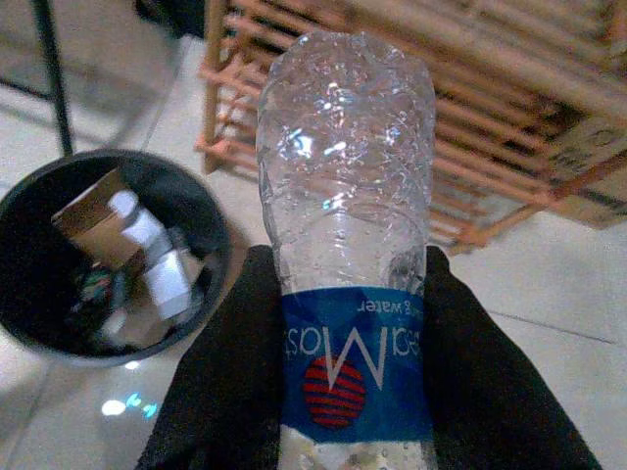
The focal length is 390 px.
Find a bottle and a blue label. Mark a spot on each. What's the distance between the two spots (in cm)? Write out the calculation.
Bottle: at (347, 115), depth ≈ 8.4 cm
Blue label: at (354, 357), depth ≈ 6.4 cm
Offset across the image ≈ 4.6 cm
Depth offset = 8.4 − 6.4 = 2.0 cm
Distance = √(offset across the image² + depth offset²) = √(4.6² + 2.0²) = 5.0 cm
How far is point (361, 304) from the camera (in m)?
0.066
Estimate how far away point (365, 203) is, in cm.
7.6
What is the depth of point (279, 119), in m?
0.089
